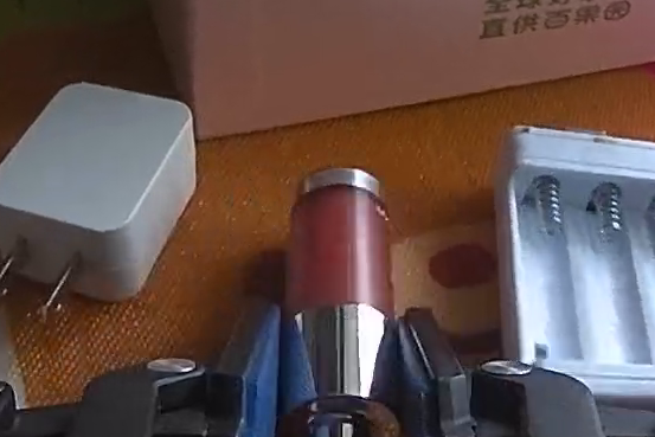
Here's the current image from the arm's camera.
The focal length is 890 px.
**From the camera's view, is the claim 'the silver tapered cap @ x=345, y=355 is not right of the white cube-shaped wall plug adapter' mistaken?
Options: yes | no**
yes

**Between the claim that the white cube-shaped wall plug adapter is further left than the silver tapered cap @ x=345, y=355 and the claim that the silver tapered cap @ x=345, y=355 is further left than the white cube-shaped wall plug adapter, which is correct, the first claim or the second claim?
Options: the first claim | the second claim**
the first claim

